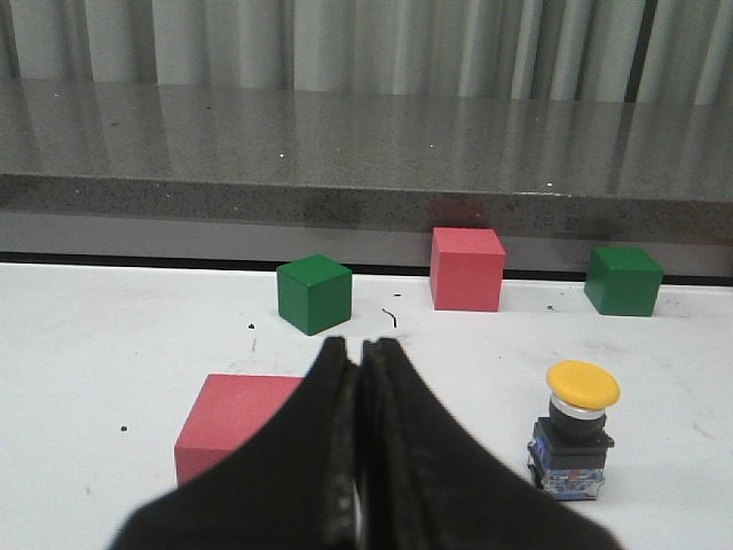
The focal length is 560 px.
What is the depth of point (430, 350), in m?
0.47
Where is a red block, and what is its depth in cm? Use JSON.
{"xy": [235, 418], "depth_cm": 29.1}
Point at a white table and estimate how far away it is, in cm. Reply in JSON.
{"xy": [115, 344], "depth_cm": 46.2}
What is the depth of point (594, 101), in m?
1.15
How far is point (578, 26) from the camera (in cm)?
109.3
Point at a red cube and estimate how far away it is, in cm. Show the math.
Position in the image: (466, 270)
Opposite edges: (465, 311), (469, 228)
Span in pixels = √((469 - 465)² + (311 - 228)²) = 83 px
True span ≈ 8.1 cm
Depth = focal length × true span / span in pixels = 560 × 8.1 / 83 = 54.7 cm
